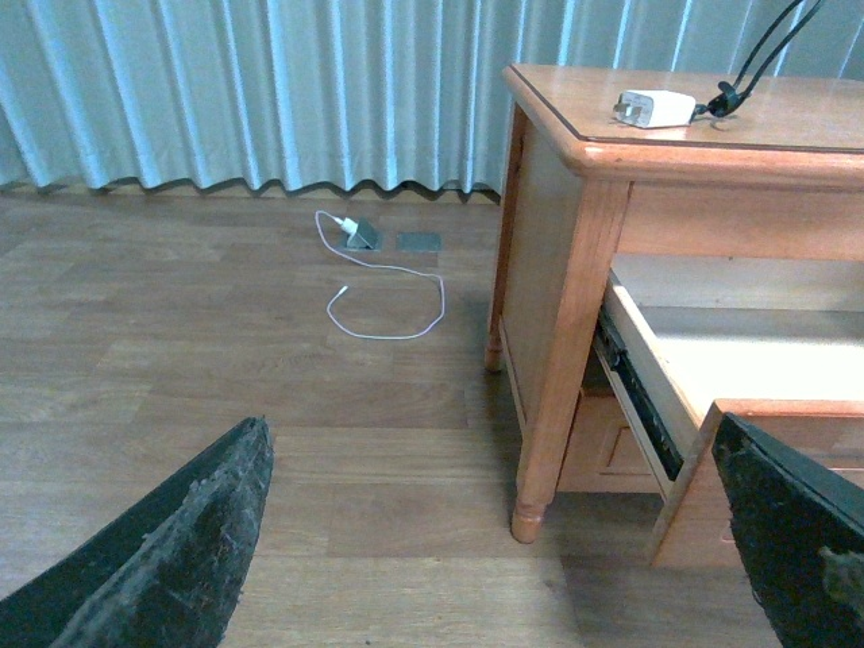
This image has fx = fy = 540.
i need the depth for the small white plug at 645,108
Approximately 40.7 cm.
In the tool frame, what's the up-or-down component of the offset to the small white plug at 645,108 from the tool axis?
Up: 1.3 cm.
Horizontally speaking, is the small white plug at 645,108 right of the tool tip?
Yes.
